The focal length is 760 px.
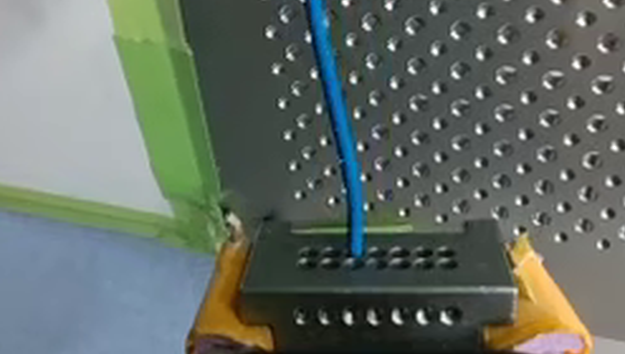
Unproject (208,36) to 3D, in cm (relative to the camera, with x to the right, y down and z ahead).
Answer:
(-5.0, -6.9, 37.5)

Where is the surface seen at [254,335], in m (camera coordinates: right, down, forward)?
(-0.009, 0.024, 0.116)

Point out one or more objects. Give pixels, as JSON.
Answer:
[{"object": "cable", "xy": [322, 54]}]

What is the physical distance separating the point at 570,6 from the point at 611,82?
40mm

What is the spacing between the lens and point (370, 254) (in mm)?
122

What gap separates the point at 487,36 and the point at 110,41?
0.651 feet

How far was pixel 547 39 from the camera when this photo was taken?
312mm

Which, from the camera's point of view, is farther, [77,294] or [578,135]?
[77,294]

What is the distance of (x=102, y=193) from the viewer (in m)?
0.495

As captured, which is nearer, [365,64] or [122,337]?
[365,64]

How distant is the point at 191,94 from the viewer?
1.325 ft

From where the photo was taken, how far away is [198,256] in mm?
502

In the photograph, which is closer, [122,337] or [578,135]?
[578,135]

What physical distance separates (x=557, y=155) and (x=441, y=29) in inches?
3.20

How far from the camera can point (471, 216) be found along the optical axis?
1.270ft

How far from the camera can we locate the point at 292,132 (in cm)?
39.9

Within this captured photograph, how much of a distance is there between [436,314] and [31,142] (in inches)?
16.66

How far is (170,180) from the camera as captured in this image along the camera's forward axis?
456 millimetres
